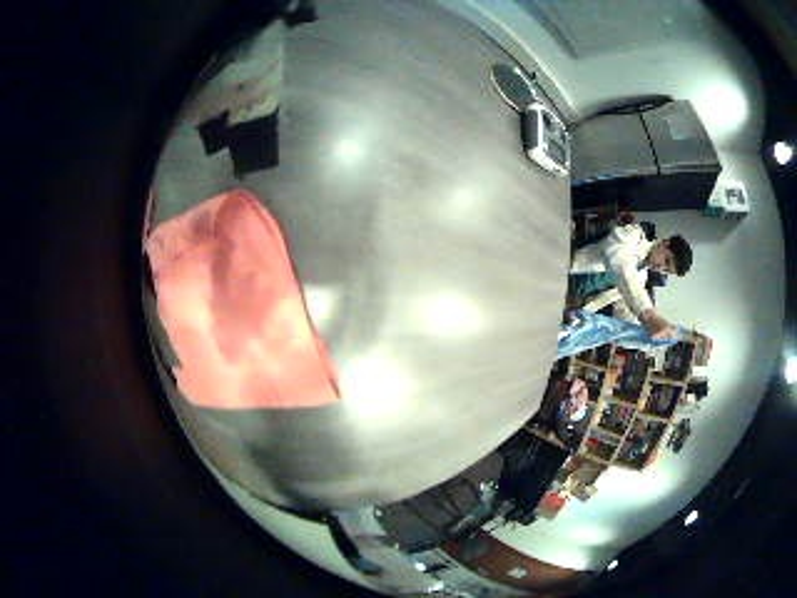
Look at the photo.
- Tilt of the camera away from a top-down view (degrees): 20 deg
